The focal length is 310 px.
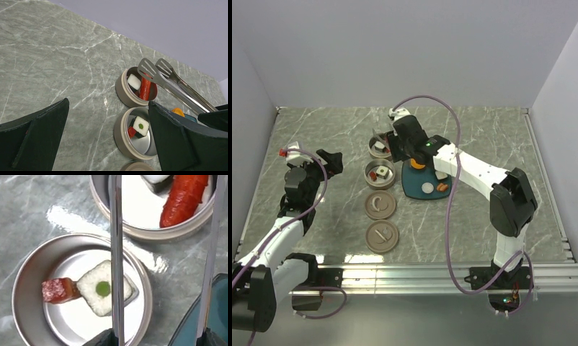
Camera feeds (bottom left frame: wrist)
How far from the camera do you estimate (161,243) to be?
0.279 metres

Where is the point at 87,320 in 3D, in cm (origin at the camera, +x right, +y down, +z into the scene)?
(-2.5, 5.8, 29.9)

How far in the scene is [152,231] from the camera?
250 mm

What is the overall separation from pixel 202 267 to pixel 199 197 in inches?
2.65

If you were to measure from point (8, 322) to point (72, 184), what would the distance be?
0.150m

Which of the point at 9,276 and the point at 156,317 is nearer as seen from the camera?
the point at 156,317

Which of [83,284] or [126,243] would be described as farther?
[126,243]

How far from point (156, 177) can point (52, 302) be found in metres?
0.140

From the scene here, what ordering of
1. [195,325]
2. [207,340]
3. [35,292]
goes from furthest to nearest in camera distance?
[35,292] → [195,325] → [207,340]

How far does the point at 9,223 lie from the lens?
334mm

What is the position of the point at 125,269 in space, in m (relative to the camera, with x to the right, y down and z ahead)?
(0.011, 0.008, 0.283)

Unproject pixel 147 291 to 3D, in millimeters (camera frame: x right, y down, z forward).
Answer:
(27, 25, 248)

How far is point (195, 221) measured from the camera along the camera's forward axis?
0.245 meters

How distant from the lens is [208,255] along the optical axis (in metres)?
0.284

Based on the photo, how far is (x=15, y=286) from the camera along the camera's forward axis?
0.264 meters

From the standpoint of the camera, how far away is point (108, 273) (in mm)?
276

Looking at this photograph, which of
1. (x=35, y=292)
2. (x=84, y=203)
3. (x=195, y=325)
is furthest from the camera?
(x=84, y=203)

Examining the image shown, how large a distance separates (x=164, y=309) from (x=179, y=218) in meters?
0.088

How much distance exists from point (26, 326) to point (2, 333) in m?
0.070

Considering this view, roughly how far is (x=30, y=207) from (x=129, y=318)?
149mm

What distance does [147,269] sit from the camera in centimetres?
29.8

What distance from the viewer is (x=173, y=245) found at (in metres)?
0.296

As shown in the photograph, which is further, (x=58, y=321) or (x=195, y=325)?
(x=58, y=321)
